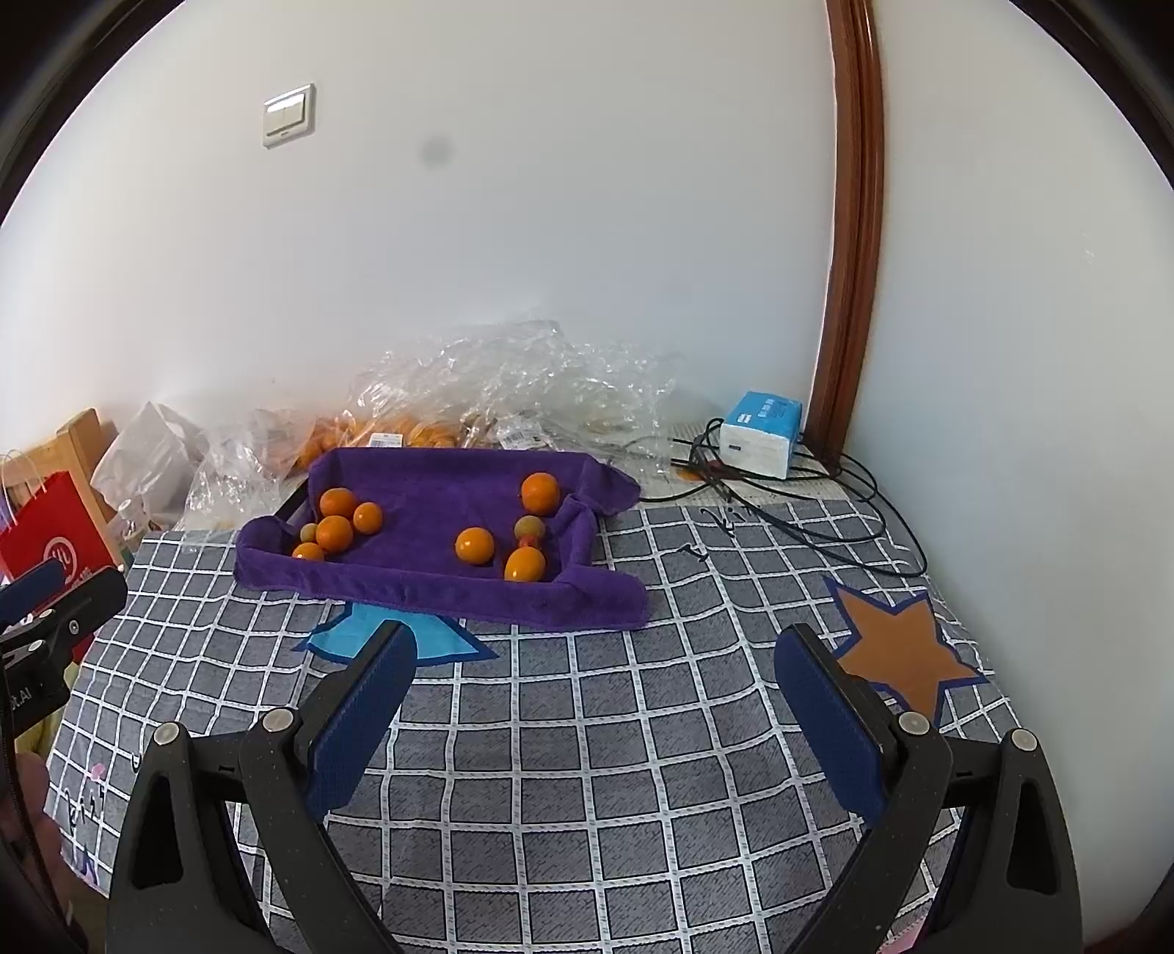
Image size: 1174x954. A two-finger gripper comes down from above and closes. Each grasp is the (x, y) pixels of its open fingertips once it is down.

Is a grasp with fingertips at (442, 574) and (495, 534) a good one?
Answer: Yes

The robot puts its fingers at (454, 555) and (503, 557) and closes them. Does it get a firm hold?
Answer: Yes

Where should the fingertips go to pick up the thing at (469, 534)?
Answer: [[442, 556], [515, 558]]

